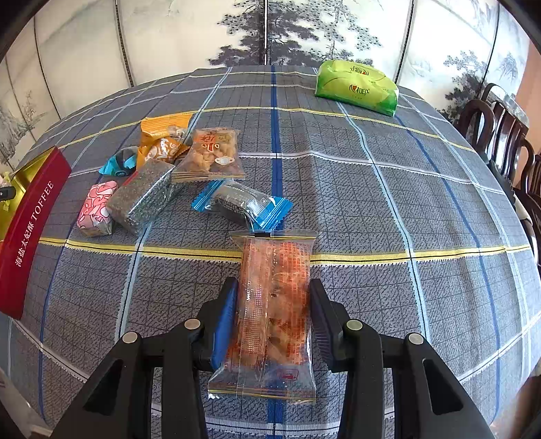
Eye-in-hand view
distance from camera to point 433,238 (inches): 5.8
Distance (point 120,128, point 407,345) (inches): 16.3
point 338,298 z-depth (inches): 4.8
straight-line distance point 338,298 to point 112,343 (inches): 6.1
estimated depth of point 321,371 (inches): 3.8
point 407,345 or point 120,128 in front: point 407,345
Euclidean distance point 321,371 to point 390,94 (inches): 14.2
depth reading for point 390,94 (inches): 10.0
